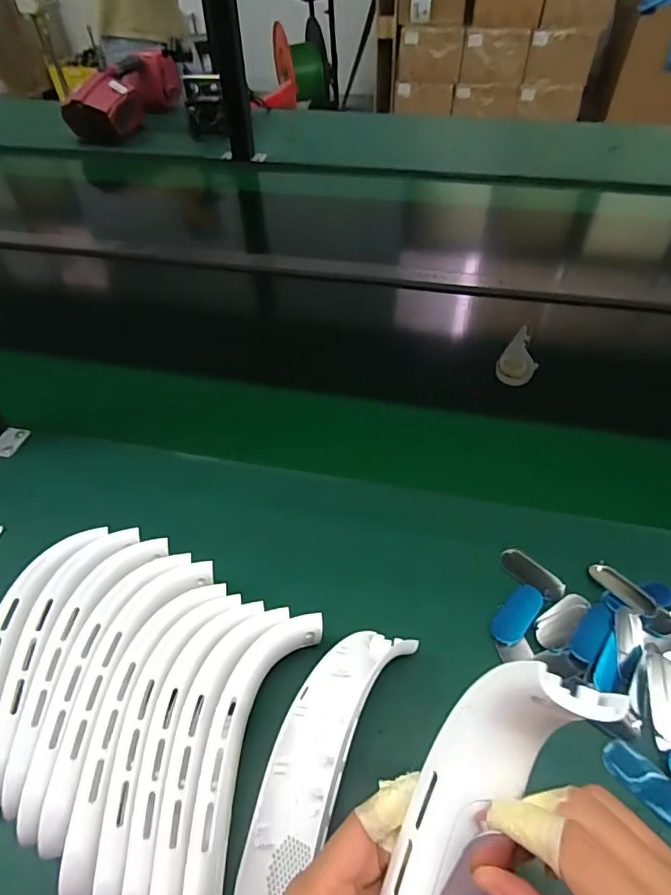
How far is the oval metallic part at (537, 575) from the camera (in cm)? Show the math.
Edges: (501, 553), (563, 597)
Actual size across the view ≈ 6.7 cm
Apparent size = √((563 − 501)² + (597 − 553)²) = 76 px
Focal length ≈ 510 px
Distance from the camera = focal length × actual size ÷ apparent size = 510 × 6.7 ÷ 76 = 45.0 cm
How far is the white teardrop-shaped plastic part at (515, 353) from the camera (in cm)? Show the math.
Edges: (528, 329), (496, 377)
Actual size across the view ≈ 7.4 cm
Apparent size = √((528 − 496)² + (377 − 329)²) = 58 px
Distance from the camera = focal length × actual size ÷ apparent size = 510 × 7.4 ÷ 58 = 65.1 cm
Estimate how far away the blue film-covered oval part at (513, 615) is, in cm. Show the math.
Edges: (533, 587), (497, 643)
Actual size across the view ≈ 5.6 cm
Apparent size = √((533 − 497)² + (643 − 587)²) = 67 px
Distance from the camera = focal length × actual size ÷ apparent size = 510 × 5.6 ÷ 67 = 42.6 cm
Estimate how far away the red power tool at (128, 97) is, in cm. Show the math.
Edges: (71, 131), (175, 61)
Actual size across the view ≈ 31.7 cm
Apparent size = √((175 − 71)² + (131 − 61)²) = 125 px
Distance from the camera = focal length × actual size ÷ apparent size = 510 × 31.7 ÷ 125 = 129.3 cm
